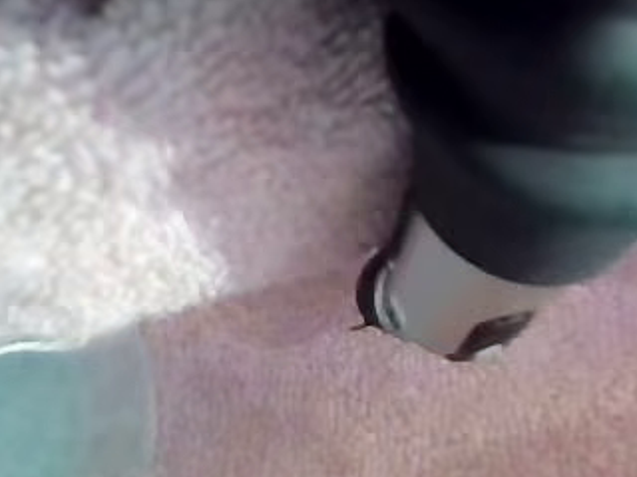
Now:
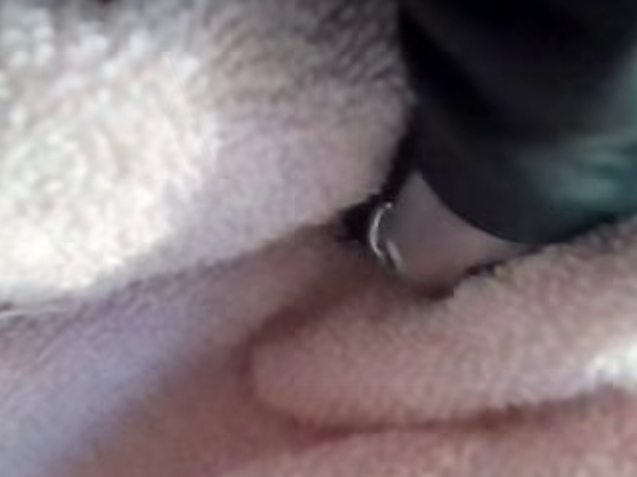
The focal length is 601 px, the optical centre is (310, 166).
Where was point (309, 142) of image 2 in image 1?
moved
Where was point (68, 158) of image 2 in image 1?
moved
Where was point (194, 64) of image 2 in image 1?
moved
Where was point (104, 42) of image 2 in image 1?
moved
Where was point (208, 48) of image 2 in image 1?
moved
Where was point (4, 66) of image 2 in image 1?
moved
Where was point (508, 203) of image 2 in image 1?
on the gripper
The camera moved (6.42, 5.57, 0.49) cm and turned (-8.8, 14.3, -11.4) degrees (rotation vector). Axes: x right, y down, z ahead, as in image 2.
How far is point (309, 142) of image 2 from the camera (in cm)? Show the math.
Match in image 1: it moved, so can't triangulate
Depth by eye ~ 7.1 cm
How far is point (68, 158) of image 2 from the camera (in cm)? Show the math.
Match in image 1: it moved, so can't triangulate
Depth by eye ~ 7.2 cm
